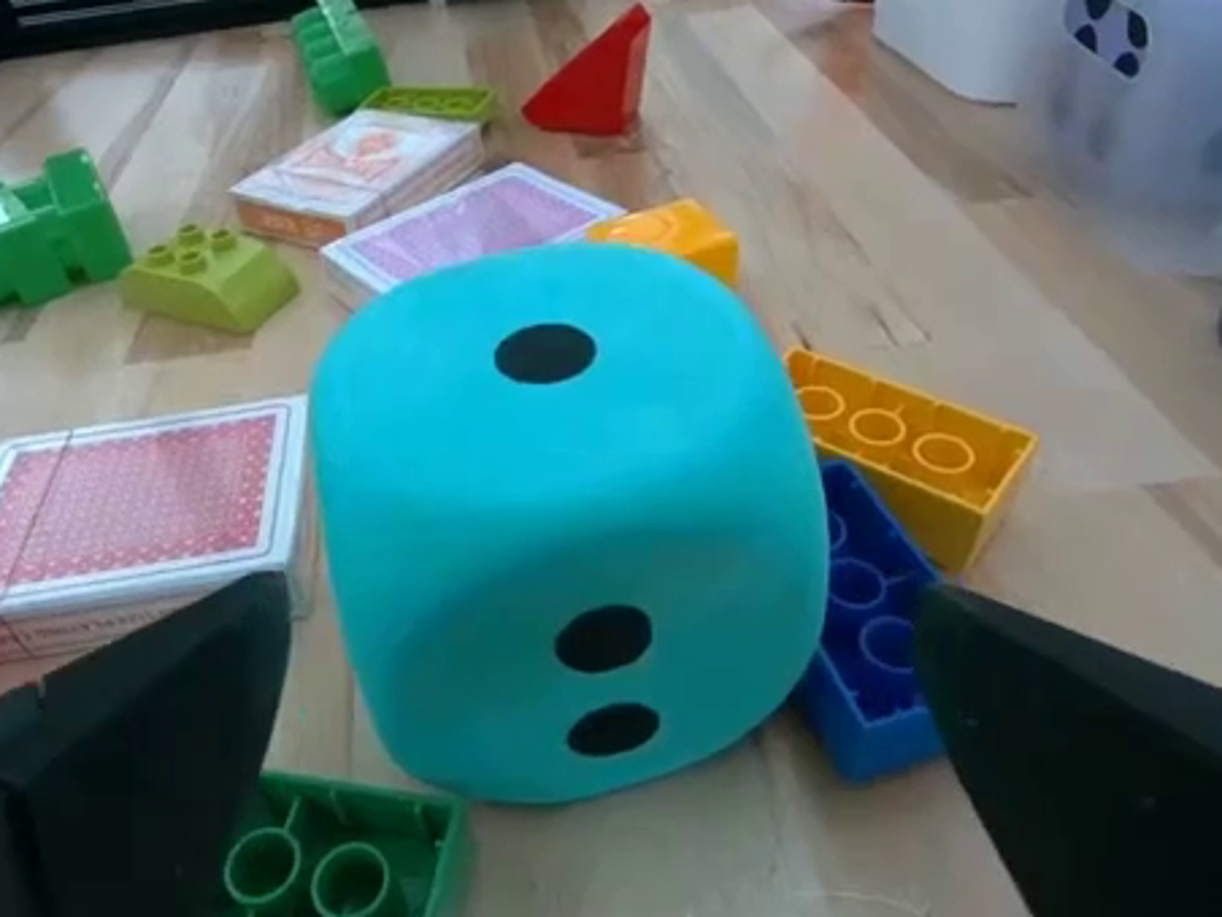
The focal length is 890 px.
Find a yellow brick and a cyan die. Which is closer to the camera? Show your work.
Yellow brick: at (674, 228), depth ≈ 27.5 cm
Cyan die: at (571, 485), depth ≈ 12.2 cm
Comparison: 12.2 < 27.5
Answer: cyan die
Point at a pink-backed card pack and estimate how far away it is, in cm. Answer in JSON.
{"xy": [128, 512], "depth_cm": 21.9}
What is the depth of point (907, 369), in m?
0.261
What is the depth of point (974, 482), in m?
0.201
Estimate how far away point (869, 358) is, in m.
0.267
